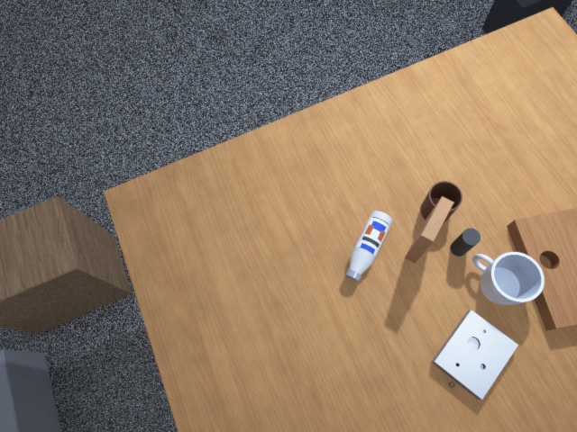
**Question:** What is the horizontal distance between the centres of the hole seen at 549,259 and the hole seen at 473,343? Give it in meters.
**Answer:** 0.223

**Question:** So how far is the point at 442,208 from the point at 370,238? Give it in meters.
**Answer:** 0.161

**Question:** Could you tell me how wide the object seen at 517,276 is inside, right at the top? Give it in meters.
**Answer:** 0.083

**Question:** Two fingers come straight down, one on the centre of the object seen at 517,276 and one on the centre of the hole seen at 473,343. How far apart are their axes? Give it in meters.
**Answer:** 0.137

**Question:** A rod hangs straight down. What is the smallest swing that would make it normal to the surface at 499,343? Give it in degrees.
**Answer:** 0

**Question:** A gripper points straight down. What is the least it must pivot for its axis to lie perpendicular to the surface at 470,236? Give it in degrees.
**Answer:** 0

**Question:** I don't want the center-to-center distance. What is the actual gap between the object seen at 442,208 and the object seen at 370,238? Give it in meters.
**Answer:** 0.053

